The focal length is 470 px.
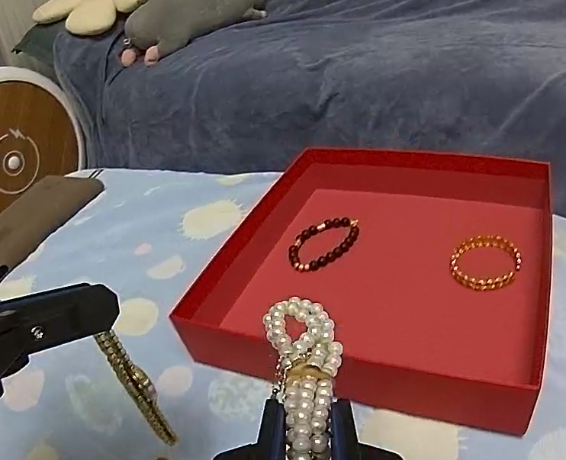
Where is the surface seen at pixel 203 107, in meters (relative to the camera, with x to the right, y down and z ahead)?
(-0.187, -0.291, 1.070)

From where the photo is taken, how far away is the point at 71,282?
46.0 centimetres

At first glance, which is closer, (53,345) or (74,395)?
(53,345)

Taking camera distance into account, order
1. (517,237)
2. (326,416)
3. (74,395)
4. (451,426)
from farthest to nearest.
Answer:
(517,237)
(74,395)
(451,426)
(326,416)

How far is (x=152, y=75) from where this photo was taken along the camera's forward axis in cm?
115.1

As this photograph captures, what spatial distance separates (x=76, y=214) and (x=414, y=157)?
433 mm

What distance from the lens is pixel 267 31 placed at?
113.3cm

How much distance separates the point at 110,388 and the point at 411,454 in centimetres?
22.7

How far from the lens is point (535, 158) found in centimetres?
72.5

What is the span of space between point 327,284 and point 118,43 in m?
1.185

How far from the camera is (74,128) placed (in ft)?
4.136

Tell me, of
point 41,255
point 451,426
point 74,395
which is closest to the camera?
point 451,426

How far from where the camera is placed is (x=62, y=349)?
1.234 ft

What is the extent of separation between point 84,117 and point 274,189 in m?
1.071

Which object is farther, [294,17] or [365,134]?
[294,17]

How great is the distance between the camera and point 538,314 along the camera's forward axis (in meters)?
0.291

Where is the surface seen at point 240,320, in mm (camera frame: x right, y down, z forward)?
(-34, 70, 364)

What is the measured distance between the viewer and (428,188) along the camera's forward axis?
1.422 ft

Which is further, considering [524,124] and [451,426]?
[524,124]

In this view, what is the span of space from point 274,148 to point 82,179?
47.7cm

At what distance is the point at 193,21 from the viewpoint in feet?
3.933

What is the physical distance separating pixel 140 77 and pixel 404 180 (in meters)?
0.958

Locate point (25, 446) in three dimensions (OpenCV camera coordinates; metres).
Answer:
(-0.203, 0.160, 0.296)
